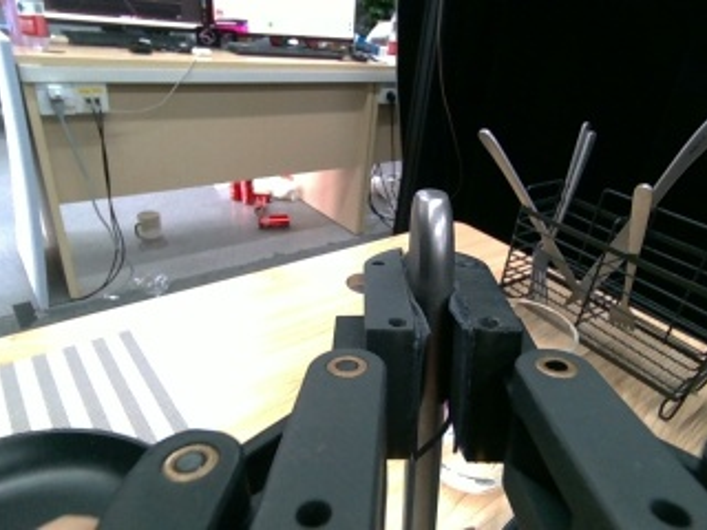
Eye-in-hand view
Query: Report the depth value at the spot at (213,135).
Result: 1.6 metres
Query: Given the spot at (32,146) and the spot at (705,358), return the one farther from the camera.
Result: the spot at (32,146)
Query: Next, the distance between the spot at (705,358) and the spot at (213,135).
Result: 1.6 metres
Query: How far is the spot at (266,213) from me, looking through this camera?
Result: 2.3 metres
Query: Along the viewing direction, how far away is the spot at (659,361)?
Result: 0.5 metres
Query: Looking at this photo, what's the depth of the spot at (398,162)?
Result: 2.3 metres
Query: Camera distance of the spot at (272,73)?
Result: 1.7 metres
